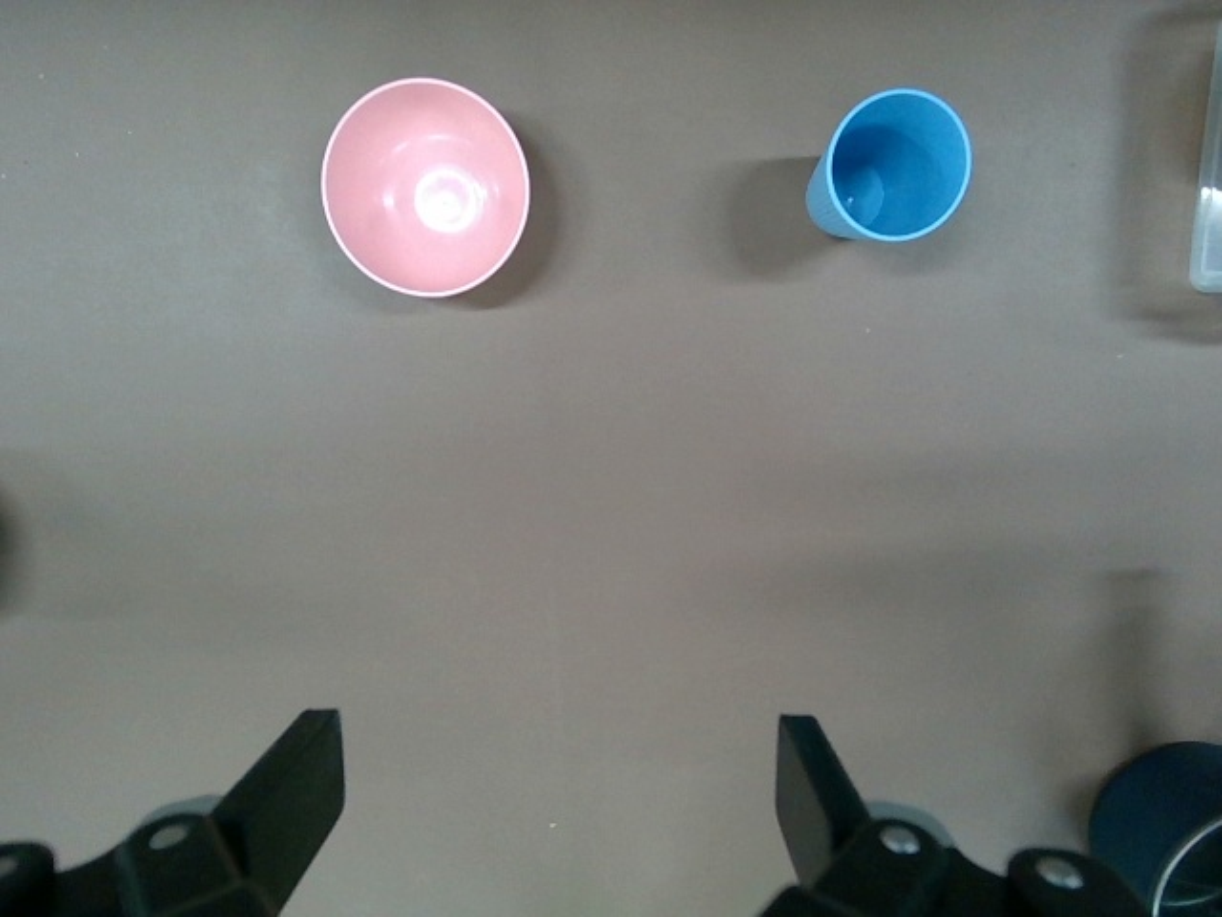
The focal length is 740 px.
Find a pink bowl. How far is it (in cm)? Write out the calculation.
Pixel: (426, 180)
Opposite edges: (424, 79), (424, 295)
Span in the image = 295 − 79 = 216 px
Actual span ≈ 13.5 cm
Distance = focal length × actual span ÷ span in the image = 740 × 13.5 ÷ 216 = 46.2 cm
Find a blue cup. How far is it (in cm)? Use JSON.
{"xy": [892, 172], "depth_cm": 50.4}
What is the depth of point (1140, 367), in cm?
54.3
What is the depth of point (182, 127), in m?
0.52
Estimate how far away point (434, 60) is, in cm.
51.0
